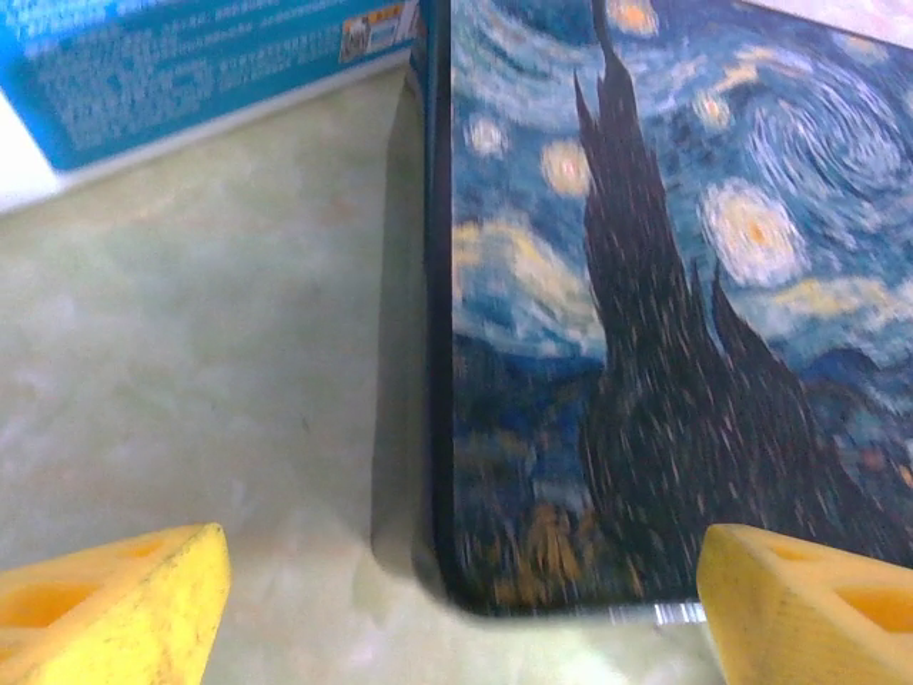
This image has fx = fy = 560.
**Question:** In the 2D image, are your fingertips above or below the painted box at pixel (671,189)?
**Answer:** below

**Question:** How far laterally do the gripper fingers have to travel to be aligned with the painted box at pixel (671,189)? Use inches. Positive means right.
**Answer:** 2.1

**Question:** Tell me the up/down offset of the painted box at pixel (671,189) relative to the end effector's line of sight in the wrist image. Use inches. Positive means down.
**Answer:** -1.5

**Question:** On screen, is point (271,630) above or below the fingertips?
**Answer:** below

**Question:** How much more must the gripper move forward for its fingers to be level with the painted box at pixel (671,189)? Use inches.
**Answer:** 3.0

